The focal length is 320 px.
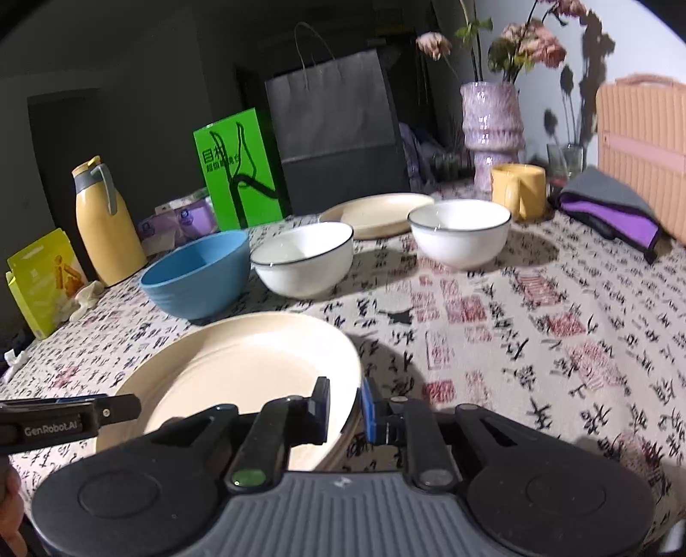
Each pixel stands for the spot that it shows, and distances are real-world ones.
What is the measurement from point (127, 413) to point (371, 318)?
9.04 inches

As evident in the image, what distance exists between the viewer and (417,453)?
0.06 m

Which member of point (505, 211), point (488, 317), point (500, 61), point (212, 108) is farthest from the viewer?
point (212, 108)

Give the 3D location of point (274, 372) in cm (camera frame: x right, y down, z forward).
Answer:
(-5.7, 5.2, 25.6)

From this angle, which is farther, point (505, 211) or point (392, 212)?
point (392, 212)

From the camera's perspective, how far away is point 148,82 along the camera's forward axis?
2.15m

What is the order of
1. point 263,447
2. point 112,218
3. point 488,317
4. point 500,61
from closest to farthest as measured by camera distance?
point 263,447, point 488,317, point 500,61, point 112,218

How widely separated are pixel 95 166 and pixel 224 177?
0.35m

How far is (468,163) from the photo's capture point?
6.289 feet

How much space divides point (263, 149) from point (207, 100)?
8.514 ft

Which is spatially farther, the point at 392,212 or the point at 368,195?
the point at 368,195

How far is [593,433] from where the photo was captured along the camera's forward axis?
5.44 inches

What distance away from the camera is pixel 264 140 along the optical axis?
0.63 m

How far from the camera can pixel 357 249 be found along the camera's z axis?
0.46 metres

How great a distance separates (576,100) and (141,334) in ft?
3.83

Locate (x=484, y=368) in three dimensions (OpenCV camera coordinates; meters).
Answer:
(0.102, 0.043, 0.213)

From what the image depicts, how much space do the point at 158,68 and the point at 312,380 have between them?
141.04 inches

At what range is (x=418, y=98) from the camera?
2.64 meters

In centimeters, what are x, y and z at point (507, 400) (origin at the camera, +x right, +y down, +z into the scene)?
(10.7, 6.0, 18.3)

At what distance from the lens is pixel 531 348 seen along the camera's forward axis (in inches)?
8.51

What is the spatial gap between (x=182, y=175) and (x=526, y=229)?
3.22m

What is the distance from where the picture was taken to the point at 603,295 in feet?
0.80

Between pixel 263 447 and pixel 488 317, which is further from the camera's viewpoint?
pixel 488 317
